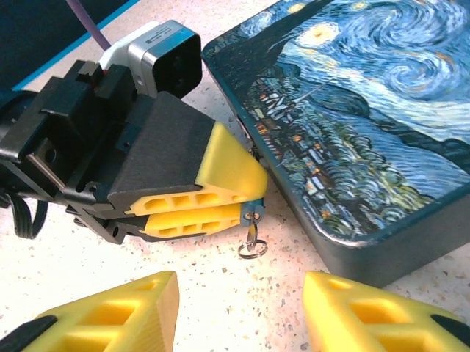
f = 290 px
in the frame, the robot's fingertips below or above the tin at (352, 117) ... below
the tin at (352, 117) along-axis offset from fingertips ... 5 cm
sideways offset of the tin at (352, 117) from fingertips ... 5 cm to the right
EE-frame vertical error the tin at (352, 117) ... 4 cm up
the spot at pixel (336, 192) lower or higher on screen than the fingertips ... higher
